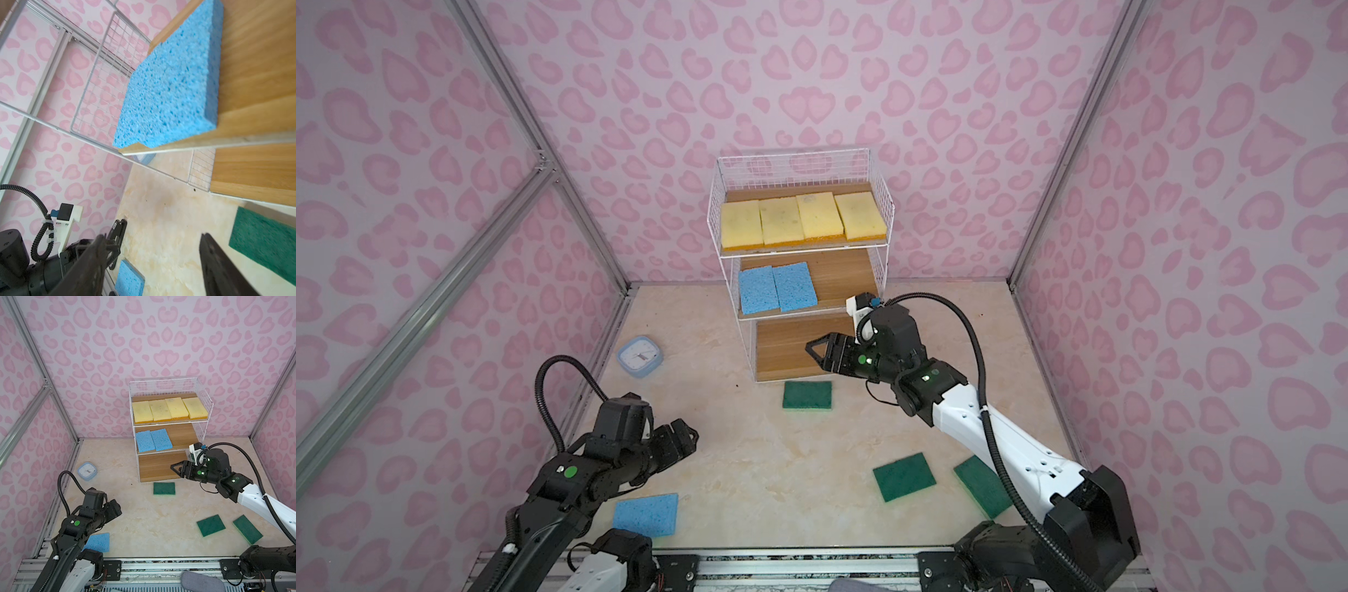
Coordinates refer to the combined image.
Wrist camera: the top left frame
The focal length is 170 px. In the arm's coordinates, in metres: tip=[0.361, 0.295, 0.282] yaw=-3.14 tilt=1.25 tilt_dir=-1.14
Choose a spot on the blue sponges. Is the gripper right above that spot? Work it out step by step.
Blue sponges: pixel (169, 84)
Going straight down, the gripper lands at: (295, 257)
Offset right in the picture ≈ 0.016 m, ignoring height (the point only appears left of the landing spot because of the viewpoint)
Offset up in the picture ≈ 0.123 m
Picture right, in the arm's axes = (cos(yaw), sin(yaw)) = (cos(-3.14), sin(-3.14)) = (-1.000, -0.002)
Picture up, in the arm's axes = (-sin(yaw), cos(yaw)) = (0.002, -1.000)
Move = offset right · picture right + offset up · picture up = 0.016 · (-1.000, -0.002) + 0.123 · (0.002, -1.000) = (-0.016, -0.123) m
Goal = tip + move = (0.361, 0.295) + (-0.016, -0.123) = (0.345, 0.172) m
Distance to move = √((-0.016)² + (-0.123)²) = 0.124 m
Lined up (within 0.02 m)? 0.124 ≥ 0.02, so no
